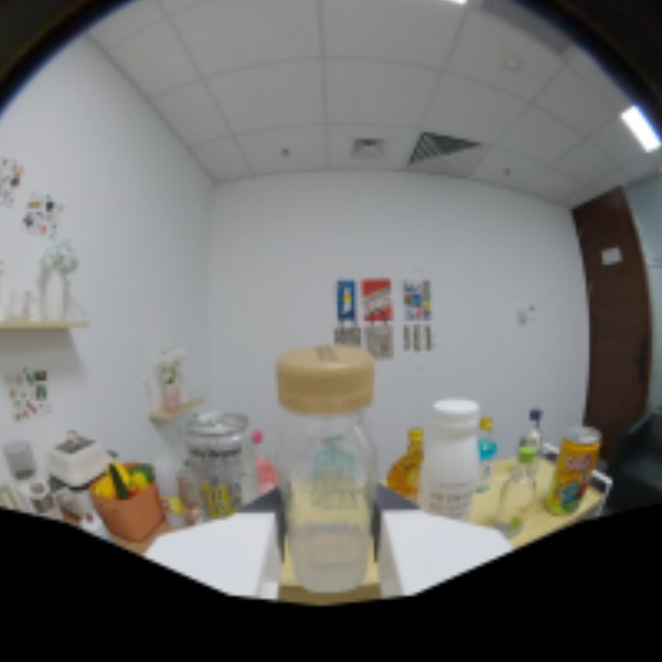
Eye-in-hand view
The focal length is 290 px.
Give me the range from the camera to the white plastic jug at <451, 465>. Round it. Reply in plain English.
Answer: The camera depth at the white plastic jug at <451, 465> is 0.2m.
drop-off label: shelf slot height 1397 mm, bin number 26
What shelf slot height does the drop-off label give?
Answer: The label gives a shelf slot height of 1397 mm.
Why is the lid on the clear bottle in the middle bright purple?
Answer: It isn't purple; the lid is tan.
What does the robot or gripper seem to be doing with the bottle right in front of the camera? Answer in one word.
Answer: Grasping
Is the surface at <177, 177> less than 3m away from where the picture was taken? Answer yes or no.
Answer: yes
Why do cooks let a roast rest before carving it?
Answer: So it keeps its juices
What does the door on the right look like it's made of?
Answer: Dark brown wood
Looking at this photo, what's the depth of the surface at <378, 365>? Round it. Reply in plain English.
Answer: From the lens, the surface at <378, 365> is about 2.0m away.
